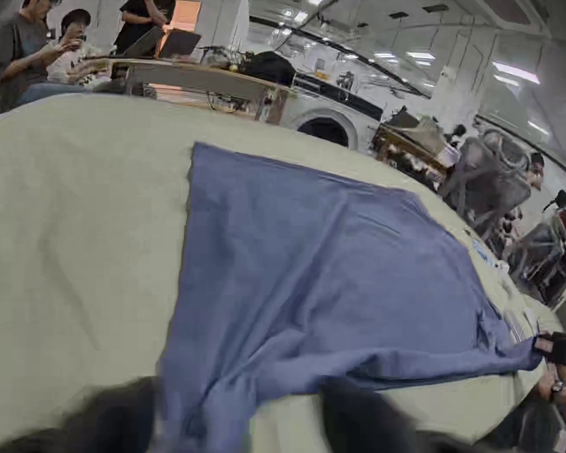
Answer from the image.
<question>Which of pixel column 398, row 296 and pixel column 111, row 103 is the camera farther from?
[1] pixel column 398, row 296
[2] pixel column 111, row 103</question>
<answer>[2]</answer>
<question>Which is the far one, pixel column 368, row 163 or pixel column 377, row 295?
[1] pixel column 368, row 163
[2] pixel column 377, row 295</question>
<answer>[1]</answer>
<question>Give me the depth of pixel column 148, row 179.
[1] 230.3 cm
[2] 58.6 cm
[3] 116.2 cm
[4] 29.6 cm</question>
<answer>[4]</answer>
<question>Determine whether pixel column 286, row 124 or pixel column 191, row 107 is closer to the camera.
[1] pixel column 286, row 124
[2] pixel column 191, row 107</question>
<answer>[2]</answer>
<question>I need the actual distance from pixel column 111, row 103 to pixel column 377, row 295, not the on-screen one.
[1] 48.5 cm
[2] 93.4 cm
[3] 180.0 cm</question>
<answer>[2]</answer>
